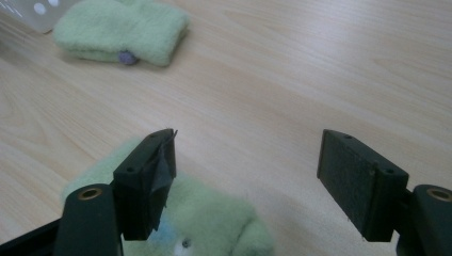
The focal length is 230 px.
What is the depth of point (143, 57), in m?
0.199
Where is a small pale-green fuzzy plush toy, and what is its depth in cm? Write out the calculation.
Pixel: (125, 31)
Edges: (53, 29), (184, 34)
Size in pixels = √((184 − 53)² + (34 − 29)²) = 131 px
True size ≈ 11.7 cm
Depth = focal length × true size / size in pixels = 230 × 11.7 / 131 = 20.5 cm
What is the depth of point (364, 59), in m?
0.193
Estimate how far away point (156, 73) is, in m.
0.199
